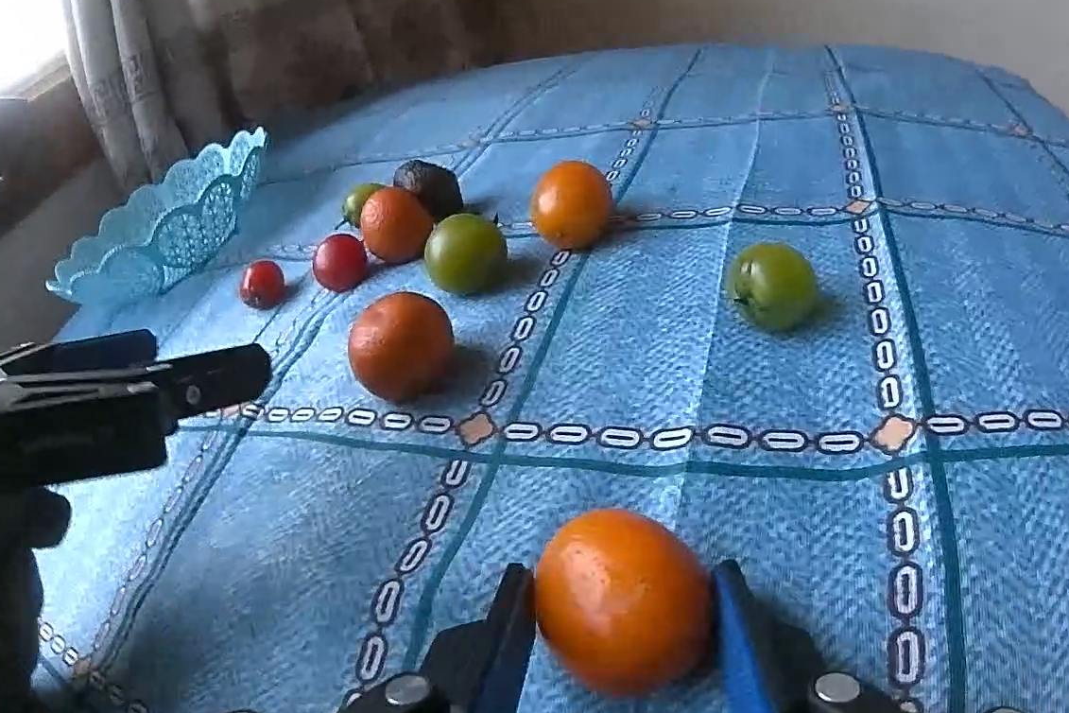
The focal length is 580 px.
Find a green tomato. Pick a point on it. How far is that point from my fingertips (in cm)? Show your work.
Where the fingertips would meet: at (626, 592), depth ≈ 12.9 cm
Green tomato: at (771, 282), depth ≈ 17.2 cm
Forward = object depth − fingertip depth = 17.2 − 12.9 = 4.3 cm
Right of the fingertips ≈ 4.5 cm
Down from the fingertips ≈ -8.2 cm
Distance = √(forward² + right² + down²) = √(4.3² + 4.5² + (-8.2)²) = 10.3 cm
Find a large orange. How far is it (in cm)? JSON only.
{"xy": [572, 197], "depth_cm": 22.8}
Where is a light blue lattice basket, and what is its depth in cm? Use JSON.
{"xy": [179, 222], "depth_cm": 27.1}
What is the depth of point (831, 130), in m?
0.290
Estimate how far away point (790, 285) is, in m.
0.172
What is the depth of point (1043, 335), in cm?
15.7
